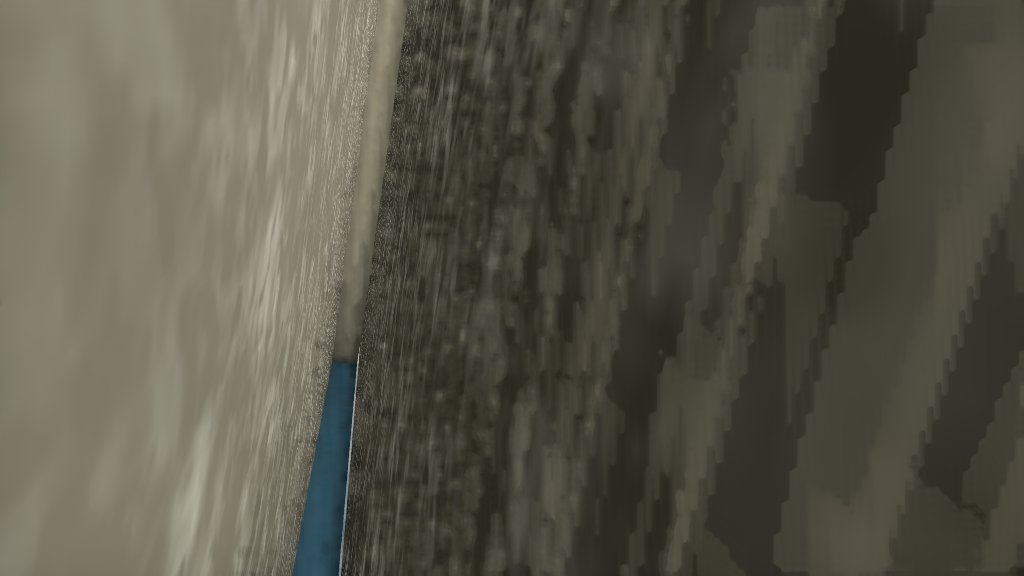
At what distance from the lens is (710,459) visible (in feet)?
0.319

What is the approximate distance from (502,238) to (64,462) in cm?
15.8

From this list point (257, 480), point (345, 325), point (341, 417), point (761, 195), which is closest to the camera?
point (761, 195)

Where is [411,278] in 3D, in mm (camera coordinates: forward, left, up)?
(665, 94, 9)

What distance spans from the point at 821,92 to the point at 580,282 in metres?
0.086

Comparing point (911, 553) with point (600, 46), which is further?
point (600, 46)

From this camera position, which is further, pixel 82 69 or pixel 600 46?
pixel 600 46

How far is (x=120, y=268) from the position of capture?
0.155 meters

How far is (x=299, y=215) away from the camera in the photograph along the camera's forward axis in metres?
0.564

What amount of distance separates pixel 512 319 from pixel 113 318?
0.113 metres

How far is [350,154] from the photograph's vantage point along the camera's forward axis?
1.637 meters

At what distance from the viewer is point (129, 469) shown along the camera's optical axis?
0.602ft

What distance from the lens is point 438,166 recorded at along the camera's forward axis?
1.802ft

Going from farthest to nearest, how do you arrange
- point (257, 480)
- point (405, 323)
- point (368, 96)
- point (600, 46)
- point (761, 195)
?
point (368, 96) > point (405, 323) > point (257, 480) > point (600, 46) > point (761, 195)

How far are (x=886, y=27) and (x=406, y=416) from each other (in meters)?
0.489

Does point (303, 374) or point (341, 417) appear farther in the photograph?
point (341, 417)

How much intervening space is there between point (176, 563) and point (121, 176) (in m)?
0.173

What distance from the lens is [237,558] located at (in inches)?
18.02

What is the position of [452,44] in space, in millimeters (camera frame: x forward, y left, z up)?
(572, 48, 195)

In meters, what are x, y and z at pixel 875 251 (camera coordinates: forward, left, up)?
(0.072, -0.036, 0.004)

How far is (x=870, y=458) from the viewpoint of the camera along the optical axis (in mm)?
68

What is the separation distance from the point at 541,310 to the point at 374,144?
2605 mm

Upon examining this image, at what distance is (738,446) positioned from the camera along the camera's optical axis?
9.1 centimetres
